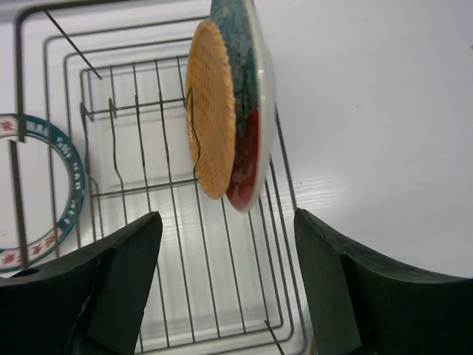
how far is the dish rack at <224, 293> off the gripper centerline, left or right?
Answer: 1.1 centimeters to the left, roughly.
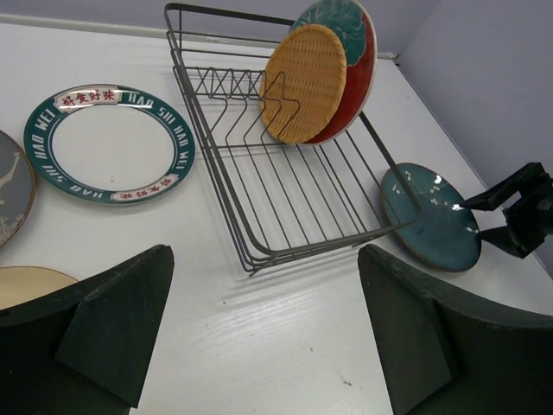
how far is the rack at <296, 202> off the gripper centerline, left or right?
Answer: 3.4 centimeters to the right, roughly.
